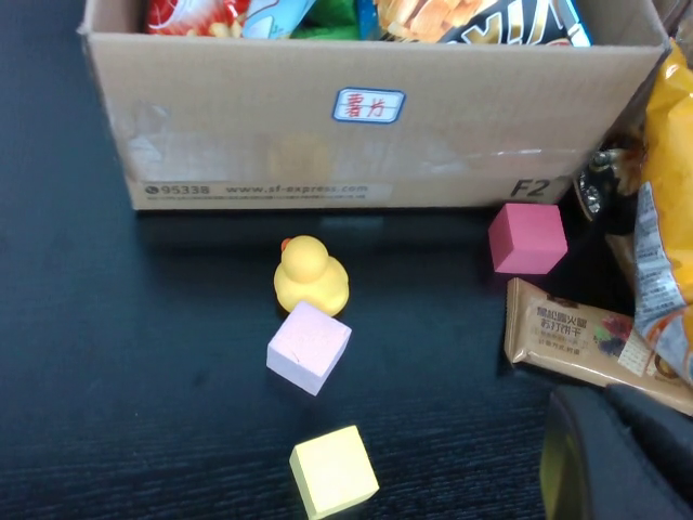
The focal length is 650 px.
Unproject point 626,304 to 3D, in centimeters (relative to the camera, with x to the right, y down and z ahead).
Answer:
(20.3, 2.5, 47.1)

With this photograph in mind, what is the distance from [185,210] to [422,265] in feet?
0.561

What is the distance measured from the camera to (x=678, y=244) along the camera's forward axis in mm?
392

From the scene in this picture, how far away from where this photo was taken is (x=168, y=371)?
15.69 inches

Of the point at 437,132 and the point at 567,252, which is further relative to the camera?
the point at 567,252

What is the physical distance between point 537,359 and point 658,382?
0.078m

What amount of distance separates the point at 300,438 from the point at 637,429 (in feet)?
1.013

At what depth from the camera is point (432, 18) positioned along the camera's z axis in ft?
1.281

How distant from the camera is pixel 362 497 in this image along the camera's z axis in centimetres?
35.0

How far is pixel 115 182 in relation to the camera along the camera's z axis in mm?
460

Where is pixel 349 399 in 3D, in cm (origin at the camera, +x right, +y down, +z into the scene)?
(0.4, 8.1, 40.6)

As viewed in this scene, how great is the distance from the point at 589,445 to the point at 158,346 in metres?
0.350

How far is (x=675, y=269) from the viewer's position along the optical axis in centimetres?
39.4

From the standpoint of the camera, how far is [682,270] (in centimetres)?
38.9

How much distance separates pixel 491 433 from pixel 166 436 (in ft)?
0.641

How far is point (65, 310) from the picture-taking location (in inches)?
16.11

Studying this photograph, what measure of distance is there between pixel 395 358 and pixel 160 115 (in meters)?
0.206

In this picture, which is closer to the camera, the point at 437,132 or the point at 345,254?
the point at 437,132

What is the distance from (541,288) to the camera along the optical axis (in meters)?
0.468

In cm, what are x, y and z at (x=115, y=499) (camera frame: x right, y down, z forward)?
(-12.3, 12.5, 35.8)
